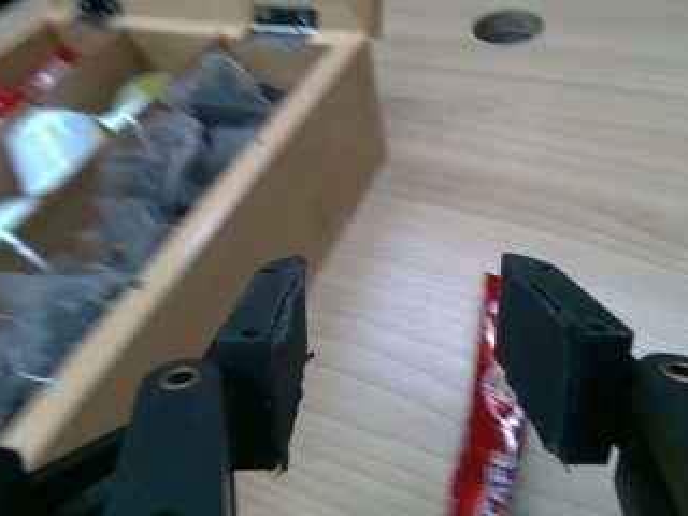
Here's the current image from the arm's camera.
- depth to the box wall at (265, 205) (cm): 18
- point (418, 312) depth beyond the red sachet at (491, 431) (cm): 5
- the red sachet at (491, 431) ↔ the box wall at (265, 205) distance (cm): 11
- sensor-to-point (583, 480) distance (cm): 15
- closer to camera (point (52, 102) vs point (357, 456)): point (357, 456)
